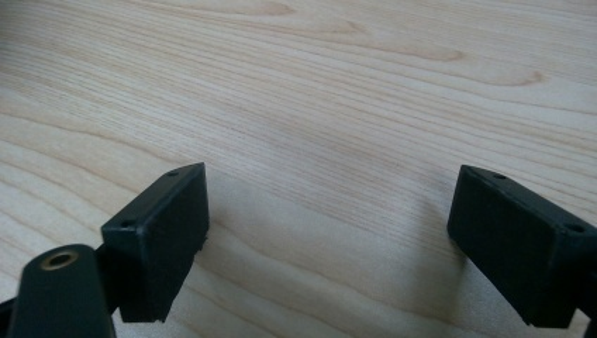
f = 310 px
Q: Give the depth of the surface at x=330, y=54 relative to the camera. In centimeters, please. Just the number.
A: 14
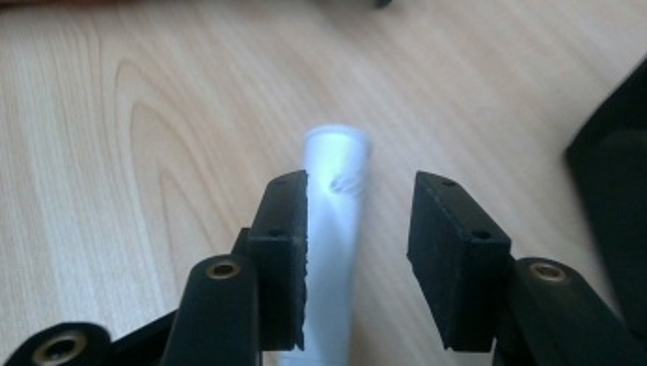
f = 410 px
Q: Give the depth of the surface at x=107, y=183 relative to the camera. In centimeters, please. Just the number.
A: 16
